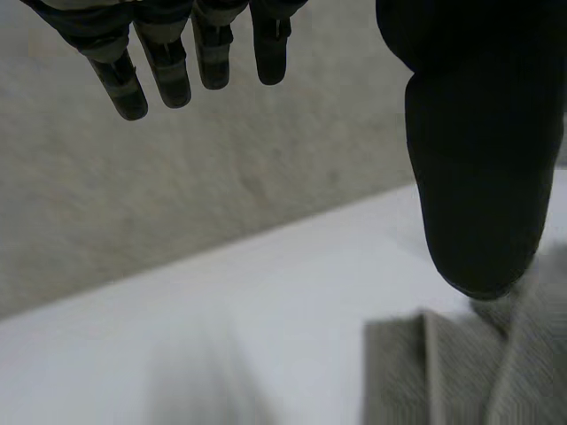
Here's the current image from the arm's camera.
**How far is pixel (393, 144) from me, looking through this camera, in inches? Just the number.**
31.4

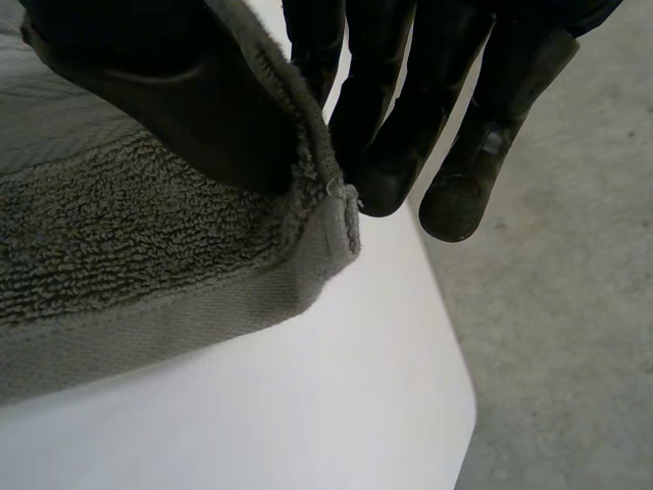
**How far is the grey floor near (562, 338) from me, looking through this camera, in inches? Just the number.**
19.6

